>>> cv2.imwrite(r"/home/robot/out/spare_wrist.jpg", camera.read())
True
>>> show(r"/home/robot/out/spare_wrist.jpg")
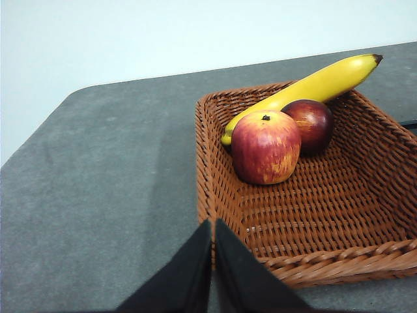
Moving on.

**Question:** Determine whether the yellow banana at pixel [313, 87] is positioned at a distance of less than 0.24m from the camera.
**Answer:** No

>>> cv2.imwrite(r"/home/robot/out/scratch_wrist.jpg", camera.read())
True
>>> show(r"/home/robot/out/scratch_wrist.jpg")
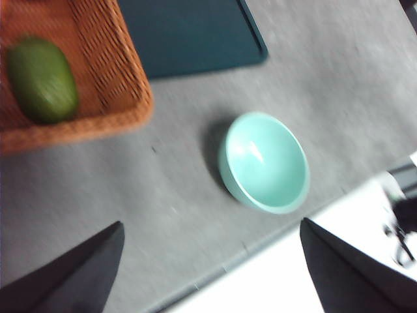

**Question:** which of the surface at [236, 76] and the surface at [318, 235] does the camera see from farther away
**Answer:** surface at [236, 76]

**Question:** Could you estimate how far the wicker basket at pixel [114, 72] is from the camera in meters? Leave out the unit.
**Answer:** 0.304

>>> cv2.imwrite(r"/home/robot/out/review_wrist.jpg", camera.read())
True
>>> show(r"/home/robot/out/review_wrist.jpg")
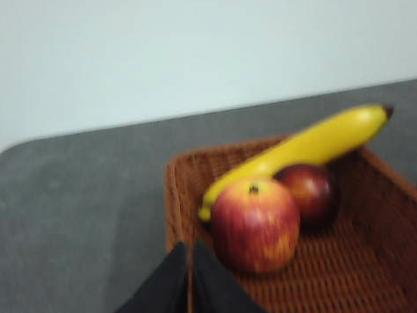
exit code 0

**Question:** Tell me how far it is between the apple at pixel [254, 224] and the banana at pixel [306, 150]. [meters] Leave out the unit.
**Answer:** 0.121

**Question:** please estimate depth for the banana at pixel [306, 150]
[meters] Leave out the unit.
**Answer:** 0.378

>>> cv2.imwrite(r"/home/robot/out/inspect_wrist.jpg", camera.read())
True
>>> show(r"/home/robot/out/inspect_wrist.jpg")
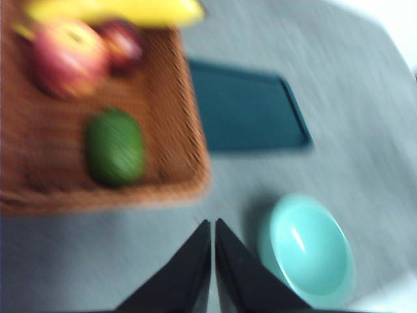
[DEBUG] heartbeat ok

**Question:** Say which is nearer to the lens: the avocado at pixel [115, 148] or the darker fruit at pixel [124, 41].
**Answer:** avocado

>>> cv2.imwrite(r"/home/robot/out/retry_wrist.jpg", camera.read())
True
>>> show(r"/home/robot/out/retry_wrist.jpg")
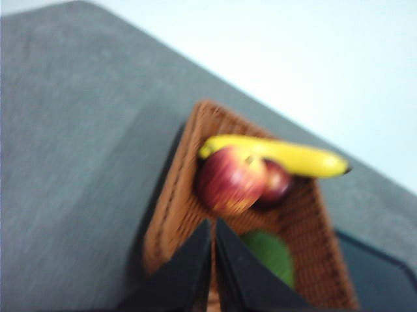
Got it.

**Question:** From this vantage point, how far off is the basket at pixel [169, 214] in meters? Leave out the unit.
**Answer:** 0.215

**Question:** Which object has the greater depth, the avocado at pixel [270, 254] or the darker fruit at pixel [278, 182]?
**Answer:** darker fruit

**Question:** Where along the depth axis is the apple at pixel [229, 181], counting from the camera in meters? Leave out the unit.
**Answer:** 0.291

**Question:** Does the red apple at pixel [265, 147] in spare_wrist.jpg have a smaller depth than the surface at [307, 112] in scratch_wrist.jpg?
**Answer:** Yes

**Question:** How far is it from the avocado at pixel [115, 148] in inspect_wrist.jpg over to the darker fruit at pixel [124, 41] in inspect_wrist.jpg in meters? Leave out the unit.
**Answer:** 0.129

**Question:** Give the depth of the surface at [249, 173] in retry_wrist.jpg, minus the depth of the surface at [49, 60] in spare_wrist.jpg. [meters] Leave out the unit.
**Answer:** -0.359

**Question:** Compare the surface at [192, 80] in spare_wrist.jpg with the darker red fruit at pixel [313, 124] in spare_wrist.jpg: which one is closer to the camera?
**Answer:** darker red fruit at pixel [313, 124] in spare_wrist.jpg

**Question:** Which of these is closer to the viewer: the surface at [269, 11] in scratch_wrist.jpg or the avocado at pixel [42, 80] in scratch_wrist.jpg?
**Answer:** avocado at pixel [42, 80] in scratch_wrist.jpg

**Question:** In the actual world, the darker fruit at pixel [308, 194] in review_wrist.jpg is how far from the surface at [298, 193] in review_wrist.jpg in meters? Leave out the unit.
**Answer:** 0.008

